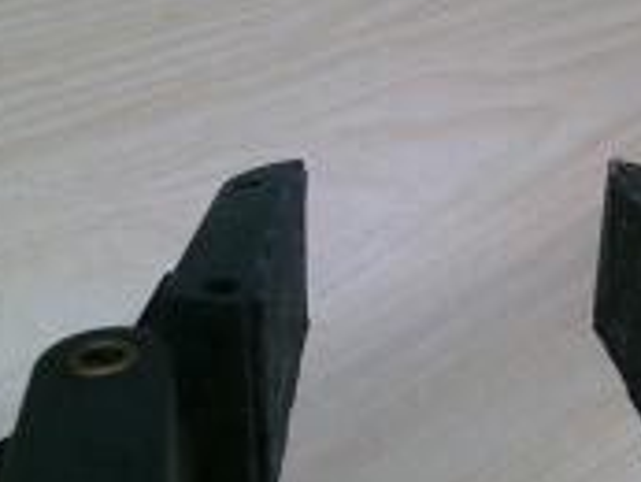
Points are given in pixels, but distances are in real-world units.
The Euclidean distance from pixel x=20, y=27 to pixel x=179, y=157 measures 6.1 cm.
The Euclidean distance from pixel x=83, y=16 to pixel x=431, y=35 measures 10.1 cm.
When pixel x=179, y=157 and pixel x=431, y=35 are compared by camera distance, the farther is pixel x=431, y=35.
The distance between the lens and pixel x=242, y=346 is 8.1 cm.
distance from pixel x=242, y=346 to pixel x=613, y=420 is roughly 13.2 cm
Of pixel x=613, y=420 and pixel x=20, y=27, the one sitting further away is pixel x=20, y=27.
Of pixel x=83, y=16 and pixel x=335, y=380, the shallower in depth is pixel x=335, y=380.
